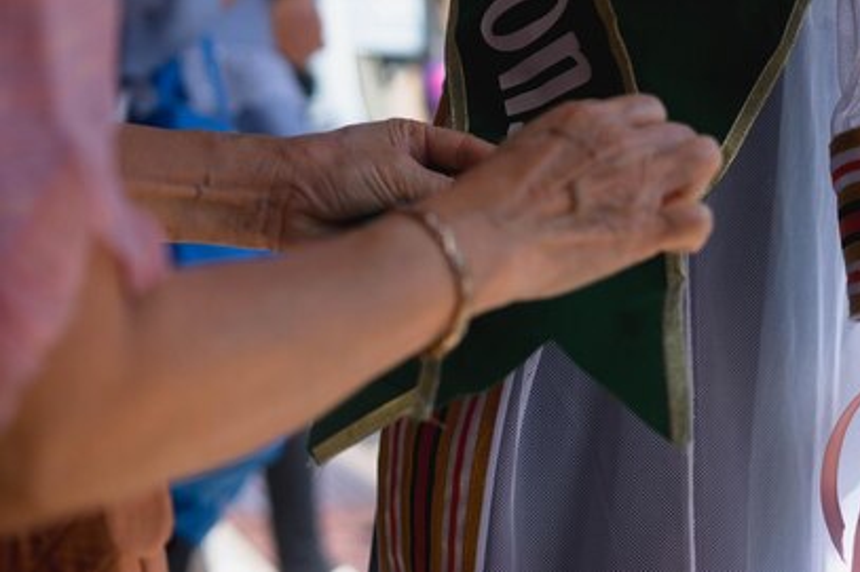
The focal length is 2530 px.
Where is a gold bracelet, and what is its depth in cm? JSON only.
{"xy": [455, 315], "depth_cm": 102.2}
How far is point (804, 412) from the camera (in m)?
1.368
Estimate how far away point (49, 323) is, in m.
0.901
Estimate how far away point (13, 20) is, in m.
0.912
